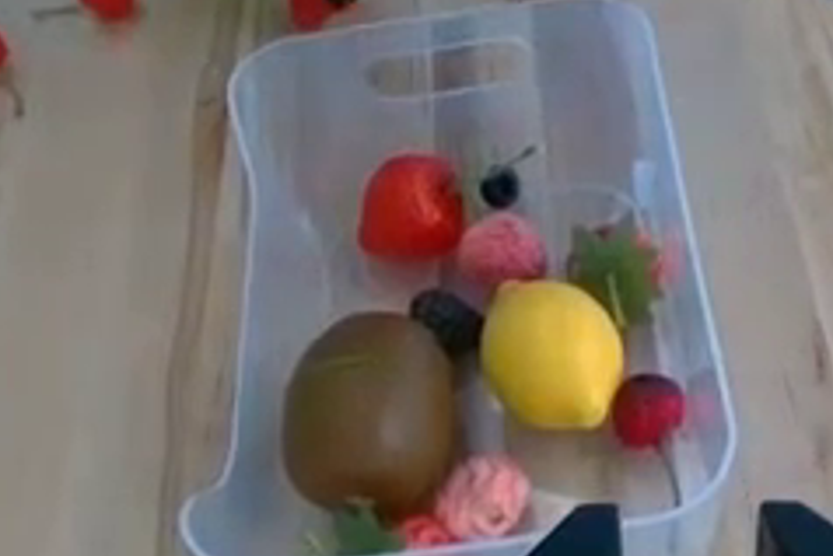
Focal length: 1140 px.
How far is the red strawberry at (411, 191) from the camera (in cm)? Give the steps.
True size ≈ 3.8 cm
Opposite edges: (411, 155), (411, 260)
Size in the image = 260 - 155 = 105 px
Distance = focal length · true size / size in the image = 1140 · 3.8 / 105 = 41.3 cm
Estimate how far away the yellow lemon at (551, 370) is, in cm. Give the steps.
True size ≈ 4.6 cm
Opposite edges: (551, 281), (551, 428)
Size in the image = 428 - 281 = 147 px
Distance = focal length · true size / size in the image = 1140 · 4.6 / 147 = 35.7 cm
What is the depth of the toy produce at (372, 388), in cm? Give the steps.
True size ≈ 5.7 cm
Opposite edges: (360, 501), (381, 314)
Size in the image = √((381 - 360)² + (501 - 314)²) = 188 px
Distance = focal length · true size / size in the image = 1140 · 5.7 / 188 = 34.6 cm
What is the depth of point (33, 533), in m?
0.373
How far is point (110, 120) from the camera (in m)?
0.488
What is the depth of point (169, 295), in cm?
42.7
